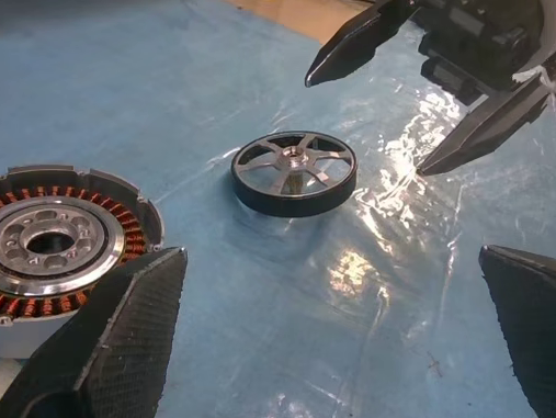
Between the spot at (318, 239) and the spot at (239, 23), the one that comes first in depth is the spot at (318, 239).
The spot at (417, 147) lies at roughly 41 cm from the camera.
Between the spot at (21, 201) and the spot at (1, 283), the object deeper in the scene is the spot at (21, 201).
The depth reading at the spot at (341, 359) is 20 cm.
